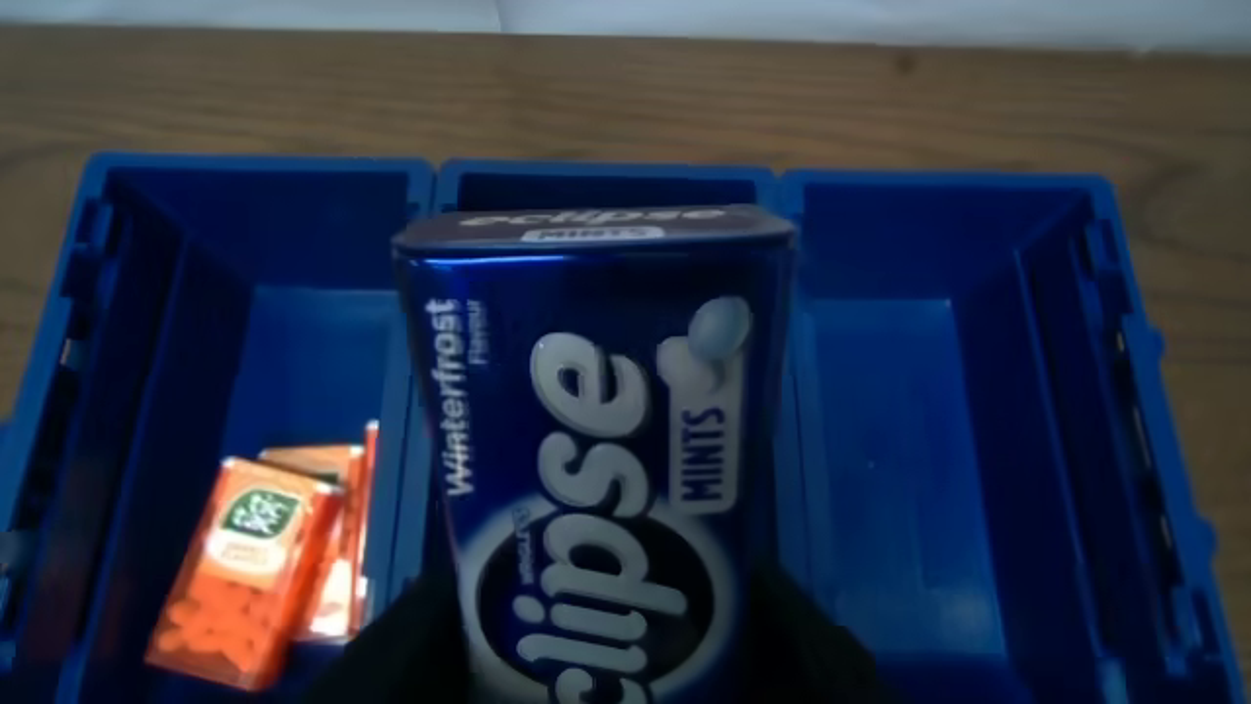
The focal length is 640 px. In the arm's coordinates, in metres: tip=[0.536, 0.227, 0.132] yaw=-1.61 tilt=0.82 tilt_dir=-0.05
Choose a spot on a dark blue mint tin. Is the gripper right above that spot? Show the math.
Dark blue mint tin: pixel (595, 450)
Going straight down, the gripper lands at: (624, 554)
Error right in the picture ≈ -0.004 m
Error up in the picture ≈ 0.009 m
Picture right, in the arm's axes = (cos(yaw), sin(yaw)) = (cos(-1.61), sin(-1.61)) = (-0.039, -0.999)
Picture up, in the arm's axes = (-sin(yaw), cos(yaw)) = (0.999, -0.039)
Move = error right × picture right + error up × picture up = -0.004 × (-0.039, -0.999) + 0.009 × (0.999, -0.039) = (0.009, 0.004) m
New position = tip + move = (0.536, 0.227) + (0.009, 0.004) = (0.545, 0.231) m
Distance to move = √(0.009² + 0.004²) = 0.010 m
Lined up (within 0.02 m)? 0.010 < 0.02, so yes
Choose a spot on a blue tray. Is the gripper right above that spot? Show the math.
Blue tray: pixel (939, 186)
Going straight down, the gripper lands at: (624, 554)
Error right in the picture ≈ 0.092 m
Error up in the picture ≈ 0.109 m
Picture right, in the arm's axes = (cos(yaw), sin(yaw)) = (cos(-1.61), sin(-1.61)) = (-0.039, -0.999)
Picture up, in the arm's axes = (-sin(yaw), cos(yaw)) = (0.999, -0.039)
Move = error right × picture right + error up × picture up = 0.092 × (-0.039, -0.999) + 0.109 × (0.999, -0.039) = (0.105, -0.096) m
New position = tip + move = (0.536, 0.227) + (0.105, -0.096) = (0.641, 0.131) m
Distance to move = √(0.105² + (-0.096)²) = 0.142 m
Lined up (within 0.02 m)? 0.142 ≥ 0.02, so no
